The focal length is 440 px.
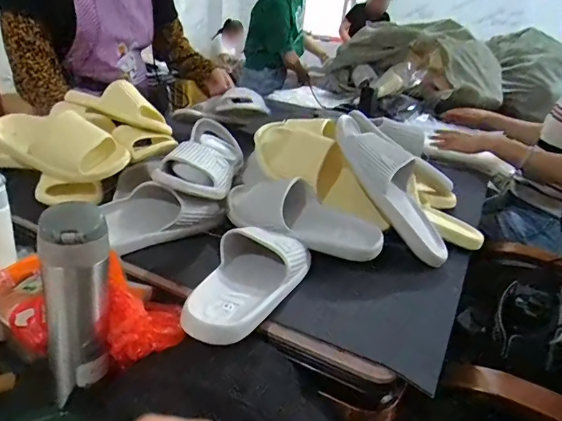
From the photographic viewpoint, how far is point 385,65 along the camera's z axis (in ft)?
6.421

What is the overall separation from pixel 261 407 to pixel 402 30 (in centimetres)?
195.4

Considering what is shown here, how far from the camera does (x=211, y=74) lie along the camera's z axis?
120.5 centimetres

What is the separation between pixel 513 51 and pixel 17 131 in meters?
1.818

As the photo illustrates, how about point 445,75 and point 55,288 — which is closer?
point 55,288

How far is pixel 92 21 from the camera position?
3.618 feet

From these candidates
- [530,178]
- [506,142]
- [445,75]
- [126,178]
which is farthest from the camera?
[445,75]

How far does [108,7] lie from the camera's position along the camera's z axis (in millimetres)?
1133

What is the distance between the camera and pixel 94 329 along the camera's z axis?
47.6cm

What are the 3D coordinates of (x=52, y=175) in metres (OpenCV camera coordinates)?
(-0.389, -0.060, 0.741)

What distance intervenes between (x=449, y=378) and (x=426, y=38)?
1.582 metres

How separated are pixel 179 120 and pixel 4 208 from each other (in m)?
0.663

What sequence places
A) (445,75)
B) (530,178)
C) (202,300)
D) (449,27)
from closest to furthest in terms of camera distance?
(202,300) < (530,178) < (449,27) < (445,75)

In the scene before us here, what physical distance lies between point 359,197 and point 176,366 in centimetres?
39.8

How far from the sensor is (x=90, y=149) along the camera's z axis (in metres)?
0.754

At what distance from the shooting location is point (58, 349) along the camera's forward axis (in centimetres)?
46.8

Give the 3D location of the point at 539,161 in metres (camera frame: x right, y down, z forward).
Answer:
(0.665, -0.126, 1.121)

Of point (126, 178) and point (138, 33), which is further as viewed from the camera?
point (138, 33)

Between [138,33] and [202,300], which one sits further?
[138,33]

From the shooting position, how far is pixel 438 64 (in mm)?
1843

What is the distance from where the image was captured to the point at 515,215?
131.9cm

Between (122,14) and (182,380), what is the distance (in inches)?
40.56

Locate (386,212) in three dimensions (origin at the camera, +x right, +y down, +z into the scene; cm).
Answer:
(16.4, 0.4, 67.9)
